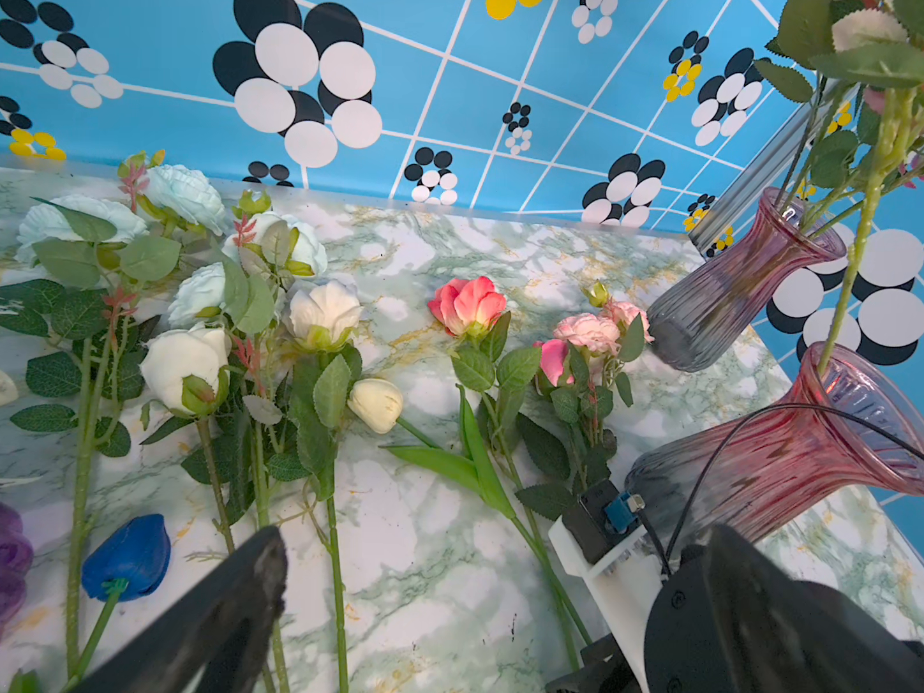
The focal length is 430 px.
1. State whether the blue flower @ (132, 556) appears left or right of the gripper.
I'm going with left.
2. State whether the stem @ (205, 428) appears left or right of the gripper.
I'm going with left.
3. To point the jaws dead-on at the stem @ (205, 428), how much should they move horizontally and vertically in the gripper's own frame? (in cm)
The gripper should go 20.0 centimeters left and 12.1 centimeters down.
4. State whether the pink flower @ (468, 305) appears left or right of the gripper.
I'm going with left.
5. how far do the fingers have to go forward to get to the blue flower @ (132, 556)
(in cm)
9.3 centimeters from the fingertips.
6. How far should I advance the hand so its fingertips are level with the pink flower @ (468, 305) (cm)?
31.7 centimeters forward.
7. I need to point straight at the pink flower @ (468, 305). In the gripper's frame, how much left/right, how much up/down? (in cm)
You'd move 1.7 centimeters left and 10.3 centimeters down.
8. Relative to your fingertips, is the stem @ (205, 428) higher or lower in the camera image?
In the camera image, the stem @ (205, 428) appears higher than the fingertips.
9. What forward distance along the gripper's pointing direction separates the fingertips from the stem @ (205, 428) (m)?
The stem @ (205, 428) is 0.171 meters ahead.
